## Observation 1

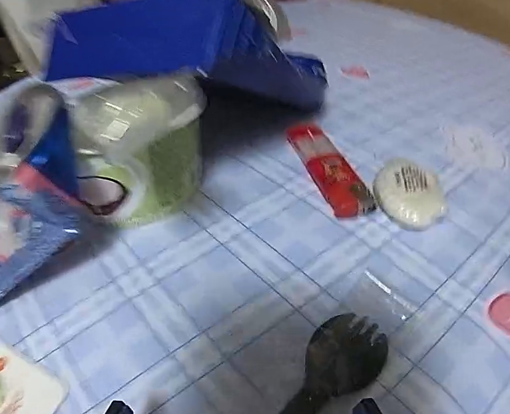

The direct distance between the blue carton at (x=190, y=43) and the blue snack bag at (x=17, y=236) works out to 11.5 cm.
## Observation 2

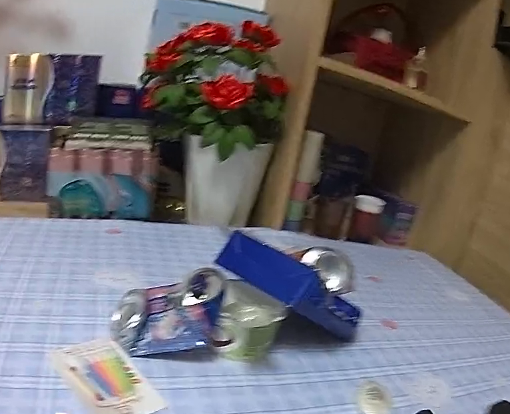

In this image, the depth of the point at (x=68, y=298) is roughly 42.7 cm.
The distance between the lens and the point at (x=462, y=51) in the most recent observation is 88.4 cm.
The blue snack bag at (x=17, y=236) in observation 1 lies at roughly 16.5 cm from the camera.
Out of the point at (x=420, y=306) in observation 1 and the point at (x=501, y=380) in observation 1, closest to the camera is the point at (x=501, y=380) in observation 1.
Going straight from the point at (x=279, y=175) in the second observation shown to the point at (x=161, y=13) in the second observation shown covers 49.0 cm.
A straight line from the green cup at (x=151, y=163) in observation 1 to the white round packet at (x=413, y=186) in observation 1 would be 13.0 cm long.
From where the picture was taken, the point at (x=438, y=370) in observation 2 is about 43.7 cm away.
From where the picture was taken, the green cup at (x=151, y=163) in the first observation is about 18.3 cm away.
